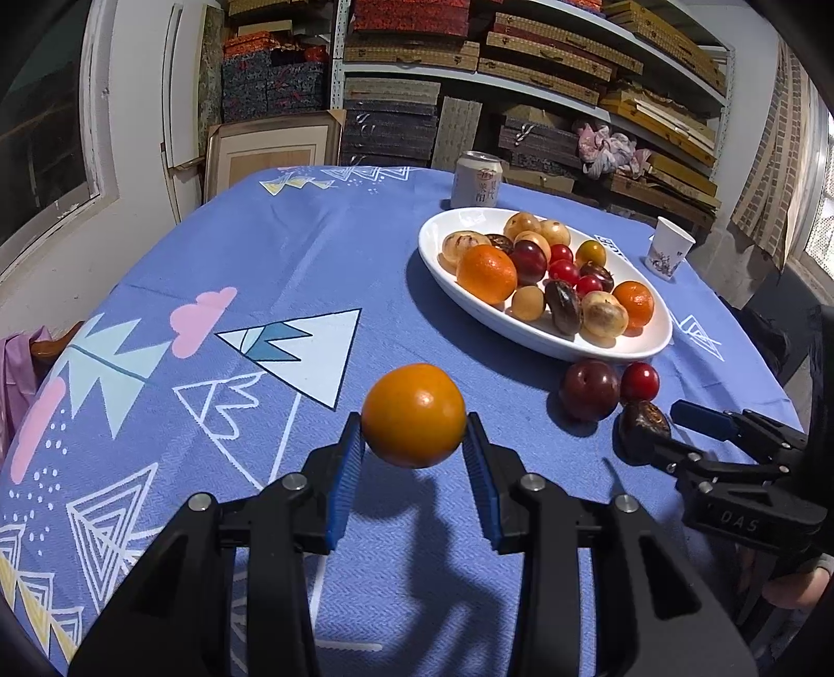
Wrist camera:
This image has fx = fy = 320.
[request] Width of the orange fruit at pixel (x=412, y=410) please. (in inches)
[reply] Approximately 1.4 in.
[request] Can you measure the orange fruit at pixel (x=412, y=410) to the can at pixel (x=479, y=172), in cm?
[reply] Just about 37.4 cm.
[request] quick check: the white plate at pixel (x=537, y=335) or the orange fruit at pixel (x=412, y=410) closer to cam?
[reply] The orange fruit, by the look of it.
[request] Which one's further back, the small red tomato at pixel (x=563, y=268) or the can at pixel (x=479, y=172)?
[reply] The more distant is the can.
